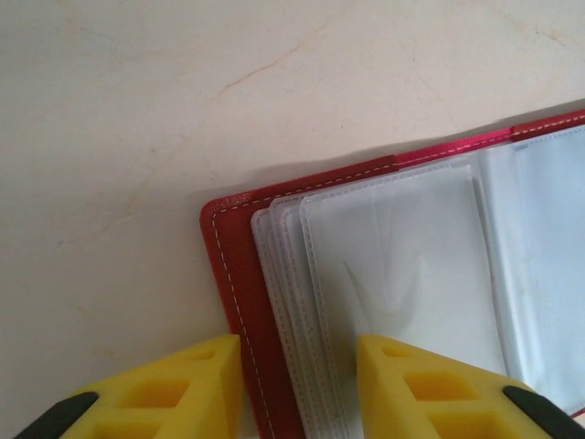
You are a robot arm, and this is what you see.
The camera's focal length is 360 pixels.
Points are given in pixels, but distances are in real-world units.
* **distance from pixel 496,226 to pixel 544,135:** 0.036 m
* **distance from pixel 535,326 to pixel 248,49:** 0.128 m
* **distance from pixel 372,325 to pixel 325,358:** 0.017 m
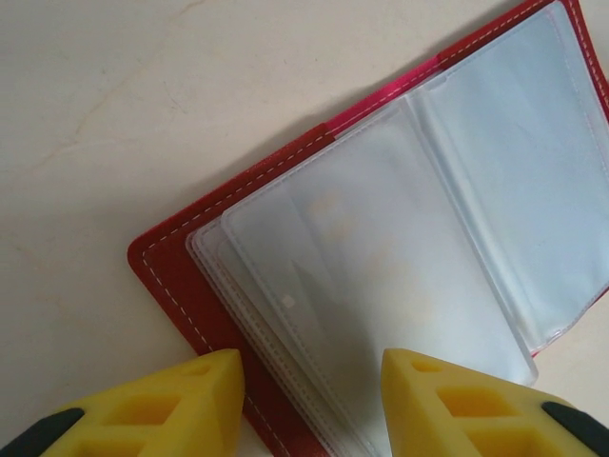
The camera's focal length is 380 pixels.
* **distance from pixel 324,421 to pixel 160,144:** 0.082 m
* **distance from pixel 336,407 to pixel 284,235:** 0.048 m
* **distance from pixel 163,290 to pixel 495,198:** 0.100 m
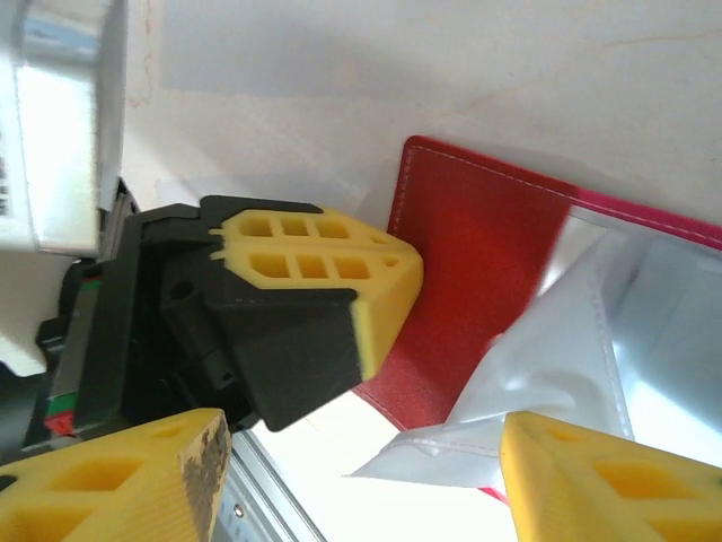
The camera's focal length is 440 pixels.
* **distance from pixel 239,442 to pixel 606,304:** 0.257 m
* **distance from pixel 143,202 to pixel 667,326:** 0.329 m
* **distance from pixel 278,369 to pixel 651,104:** 0.110 m
